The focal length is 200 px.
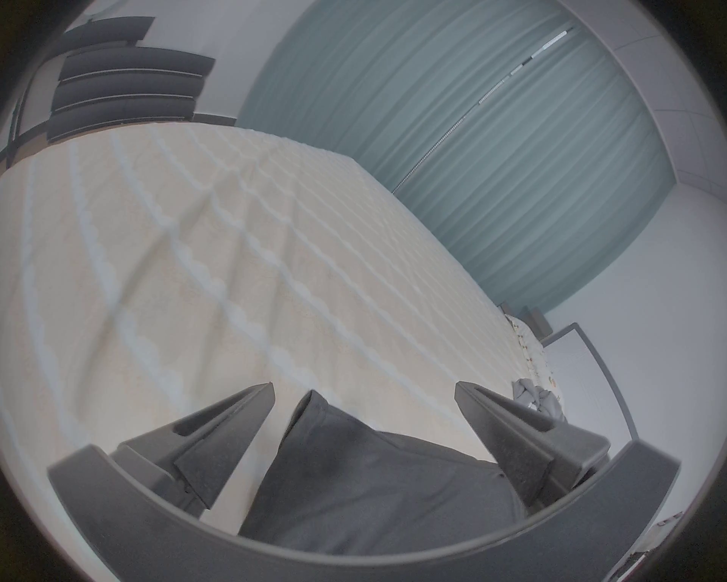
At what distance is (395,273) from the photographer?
0.407m

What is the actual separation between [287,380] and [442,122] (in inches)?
61.20

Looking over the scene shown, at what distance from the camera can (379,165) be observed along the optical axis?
123.4 centimetres

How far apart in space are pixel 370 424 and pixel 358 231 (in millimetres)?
357

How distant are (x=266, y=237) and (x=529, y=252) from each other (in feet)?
5.613

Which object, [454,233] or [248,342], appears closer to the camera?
[248,342]

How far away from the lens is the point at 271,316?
17.4 cm

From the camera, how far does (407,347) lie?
0.282 m

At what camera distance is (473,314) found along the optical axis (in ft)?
2.138

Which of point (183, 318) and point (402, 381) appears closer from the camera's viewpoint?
point (183, 318)

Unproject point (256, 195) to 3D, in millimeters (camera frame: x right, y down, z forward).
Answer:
(-166, -149, 265)

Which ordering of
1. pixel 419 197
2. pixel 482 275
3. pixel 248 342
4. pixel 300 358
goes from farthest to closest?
pixel 482 275, pixel 419 197, pixel 300 358, pixel 248 342

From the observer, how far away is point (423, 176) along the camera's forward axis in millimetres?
1194

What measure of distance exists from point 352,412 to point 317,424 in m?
0.041

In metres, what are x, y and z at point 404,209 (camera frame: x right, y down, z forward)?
(0.226, -0.441, 1.004)

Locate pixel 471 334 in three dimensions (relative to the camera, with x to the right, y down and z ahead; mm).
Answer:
(308, 123, 506)

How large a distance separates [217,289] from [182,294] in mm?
31

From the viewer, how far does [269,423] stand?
119 mm

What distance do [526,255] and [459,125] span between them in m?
1.052

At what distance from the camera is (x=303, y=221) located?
0.302m

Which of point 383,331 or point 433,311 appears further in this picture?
point 433,311

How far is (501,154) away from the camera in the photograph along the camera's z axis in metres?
0.956

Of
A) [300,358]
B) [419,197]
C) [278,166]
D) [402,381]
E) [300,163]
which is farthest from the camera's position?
[419,197]
